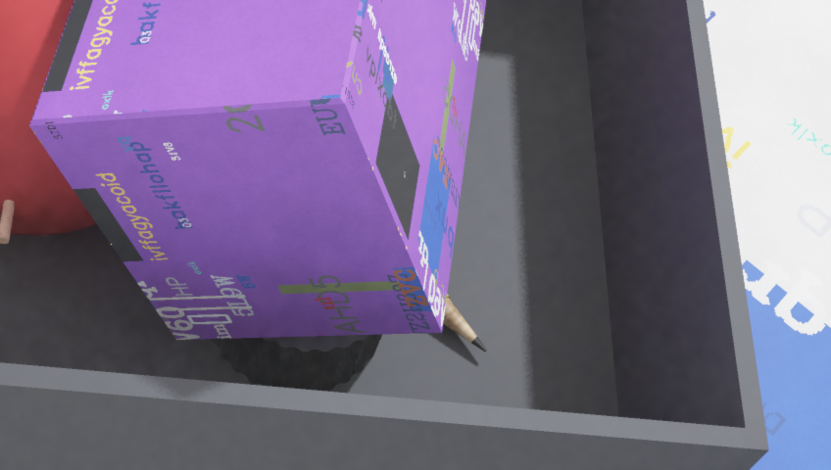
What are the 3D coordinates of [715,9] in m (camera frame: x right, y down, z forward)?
(0.097, -0.073, 0.474)

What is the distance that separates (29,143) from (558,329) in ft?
0.488

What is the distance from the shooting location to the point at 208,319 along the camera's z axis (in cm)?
32.7

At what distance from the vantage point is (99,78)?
280 mm

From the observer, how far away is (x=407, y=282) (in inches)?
12.02

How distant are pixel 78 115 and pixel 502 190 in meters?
0.164

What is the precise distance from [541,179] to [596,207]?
0.057 ft

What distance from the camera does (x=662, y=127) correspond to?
37.3 centimetres

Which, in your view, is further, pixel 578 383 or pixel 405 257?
pixel 578 383

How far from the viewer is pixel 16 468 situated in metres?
0.308

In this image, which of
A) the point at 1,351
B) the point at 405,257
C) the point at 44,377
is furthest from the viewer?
the point at 1,351

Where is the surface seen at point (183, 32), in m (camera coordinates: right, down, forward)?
(-0.044, -0.039, 0.282)

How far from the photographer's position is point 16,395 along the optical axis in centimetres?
27.9

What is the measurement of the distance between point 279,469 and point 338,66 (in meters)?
0.092

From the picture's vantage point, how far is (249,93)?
26.7 centimetres

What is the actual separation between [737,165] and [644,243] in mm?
77

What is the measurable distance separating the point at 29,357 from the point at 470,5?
137 mm

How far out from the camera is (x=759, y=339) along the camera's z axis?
0.409 meters

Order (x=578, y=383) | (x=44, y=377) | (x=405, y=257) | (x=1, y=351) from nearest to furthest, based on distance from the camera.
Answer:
(x=44, y=377)
(x=405, y=257)
(x=1, y=351)
(x=578, y=383)

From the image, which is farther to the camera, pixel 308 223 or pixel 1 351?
pixel 1 351

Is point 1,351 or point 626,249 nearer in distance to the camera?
point 1,351

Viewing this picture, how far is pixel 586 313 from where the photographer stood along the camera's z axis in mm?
398

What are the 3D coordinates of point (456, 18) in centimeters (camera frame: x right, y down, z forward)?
(1.0, -5.1, 34.5)
